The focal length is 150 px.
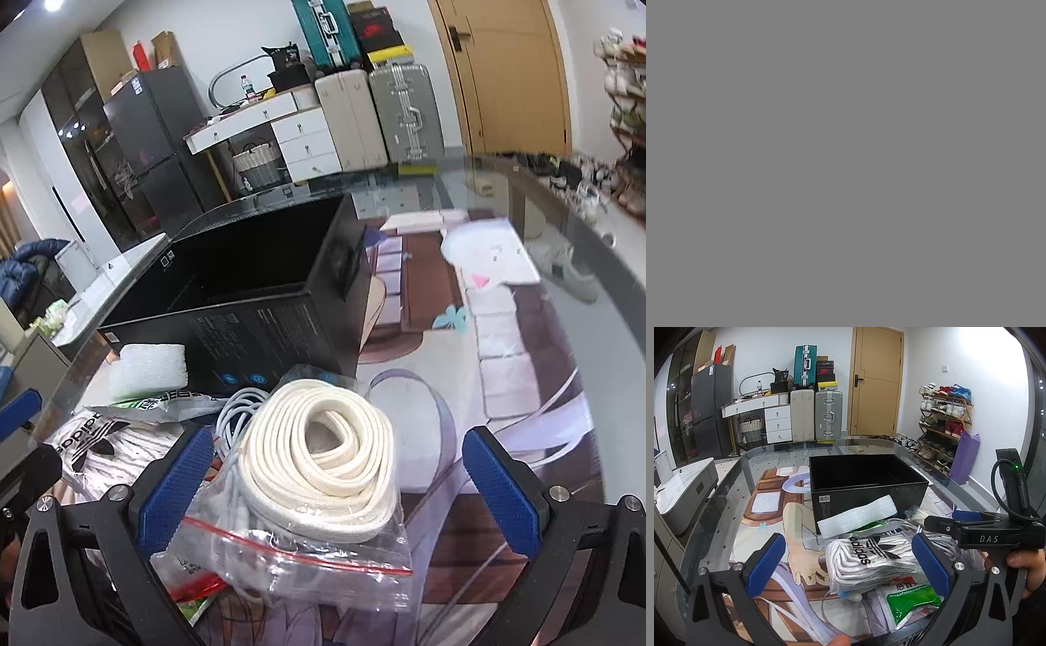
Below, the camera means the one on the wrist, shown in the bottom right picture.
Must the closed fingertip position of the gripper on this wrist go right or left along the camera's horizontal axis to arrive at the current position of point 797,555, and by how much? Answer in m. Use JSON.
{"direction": "left", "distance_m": 0.068}

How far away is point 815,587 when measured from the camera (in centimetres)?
14.3

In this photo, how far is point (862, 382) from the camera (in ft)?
6.430

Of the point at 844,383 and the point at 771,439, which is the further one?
the point at 844,383

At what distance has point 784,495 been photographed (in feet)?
0.922

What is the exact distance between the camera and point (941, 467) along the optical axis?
4.825 ft

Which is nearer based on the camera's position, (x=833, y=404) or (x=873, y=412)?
(x=833, y=404)

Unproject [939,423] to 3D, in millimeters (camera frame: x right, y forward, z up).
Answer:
(1054, 1403, 774)

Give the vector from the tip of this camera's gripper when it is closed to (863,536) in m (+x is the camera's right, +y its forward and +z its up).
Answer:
(0.015, 0.019, -0.013)

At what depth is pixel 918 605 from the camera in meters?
0.111

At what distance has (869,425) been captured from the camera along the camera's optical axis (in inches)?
95.75

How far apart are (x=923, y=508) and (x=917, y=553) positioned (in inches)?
8.08

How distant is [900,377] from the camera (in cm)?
198.7

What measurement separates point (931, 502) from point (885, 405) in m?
2.517

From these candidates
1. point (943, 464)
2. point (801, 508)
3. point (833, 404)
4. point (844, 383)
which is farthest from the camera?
point (844, 383)

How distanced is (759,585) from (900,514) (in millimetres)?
223

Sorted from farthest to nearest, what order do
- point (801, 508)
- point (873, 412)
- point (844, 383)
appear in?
1. point (873, 412)
2. point (844, 383)
3. point (801, 508)

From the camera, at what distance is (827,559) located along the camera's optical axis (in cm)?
12.2

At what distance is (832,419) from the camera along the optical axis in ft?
5.758

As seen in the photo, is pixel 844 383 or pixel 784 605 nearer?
pixel 784 605

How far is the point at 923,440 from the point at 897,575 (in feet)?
6.254

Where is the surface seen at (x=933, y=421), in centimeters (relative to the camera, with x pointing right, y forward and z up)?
(101.4, 148.4, 83.1)

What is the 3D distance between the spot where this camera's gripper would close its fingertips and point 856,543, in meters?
0.020

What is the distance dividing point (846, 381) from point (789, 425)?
1.141 meters

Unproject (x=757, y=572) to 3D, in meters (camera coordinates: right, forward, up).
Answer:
(-0.049, 0.060, -0.044)

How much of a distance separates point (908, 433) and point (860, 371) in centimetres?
131.3

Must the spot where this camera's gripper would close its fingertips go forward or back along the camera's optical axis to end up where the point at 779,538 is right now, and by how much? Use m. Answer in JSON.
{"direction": "back", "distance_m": 0.034}
